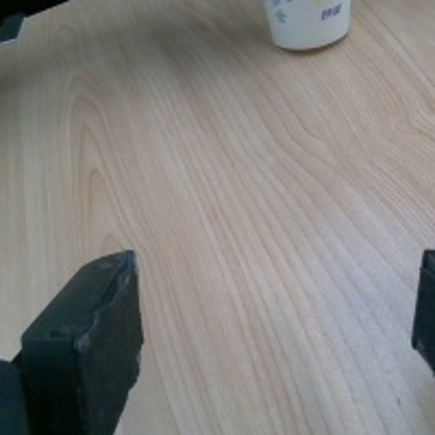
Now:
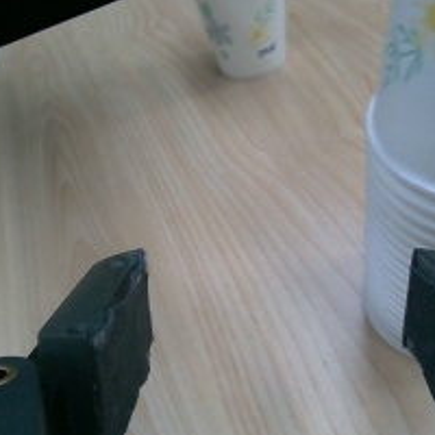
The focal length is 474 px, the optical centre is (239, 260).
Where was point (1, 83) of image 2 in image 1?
[27, 56]
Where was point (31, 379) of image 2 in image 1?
on the gripper
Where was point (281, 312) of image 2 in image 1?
[343, 335]
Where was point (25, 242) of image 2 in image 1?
[48, 234]
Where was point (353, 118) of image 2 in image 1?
[426, 104]
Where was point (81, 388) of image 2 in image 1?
on the gripper
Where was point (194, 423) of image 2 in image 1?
out of view
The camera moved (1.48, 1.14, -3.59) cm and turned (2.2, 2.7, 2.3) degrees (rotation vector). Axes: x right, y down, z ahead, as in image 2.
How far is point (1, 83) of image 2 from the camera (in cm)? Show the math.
In image 1: (27, 56)
Lens distortion: small
Without the rotation = (27, 56) rotated by (-2.2, -2.7, -2.3) degrees = (-5, 82)
Parallax in x = -5 - 1 = -6 px, too small to triangulate
Depth ~ 43.6 cm
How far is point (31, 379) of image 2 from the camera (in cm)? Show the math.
In image 1: it moves with the camera, so can't triangulate
Depth ~ 6.7 cm
